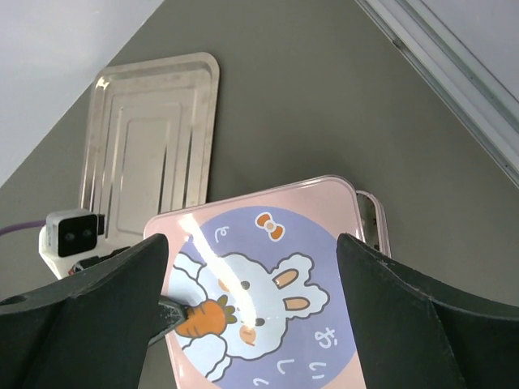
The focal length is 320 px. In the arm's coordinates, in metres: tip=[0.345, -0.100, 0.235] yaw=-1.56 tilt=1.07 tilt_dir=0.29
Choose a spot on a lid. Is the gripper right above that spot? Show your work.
Lid: at (253, 258)
Where the gripper would land: (313, 239)
Error right in the image: about -0.047 m
Error up in the image: about -0.015 m
Image right, in the arm's axes = (cos(yaw), sin(yaw)) = (cos(-1.56), sin(-1.56)) = (0.011, -1.000)
Image up, in the arm's axes = (-sin(yaw), cos(yaw)) = (1.000, 0.011)
Move = error right * image right + error up * image up = -0.047 * (0.011, -1.000) + (-0.015) * (1.000, 0.011) = (-0.016, 0.047) m
Goal = tip + move = (0.345, -0.100) + (-0.016, 0.047) = (0.329, -0.053) m
Distance to move = sqrt((-0.016)^2 + 0.047^2) = 0.050 m
Lined up (within 0.02 m)? 0.050 >= 0.02, so no
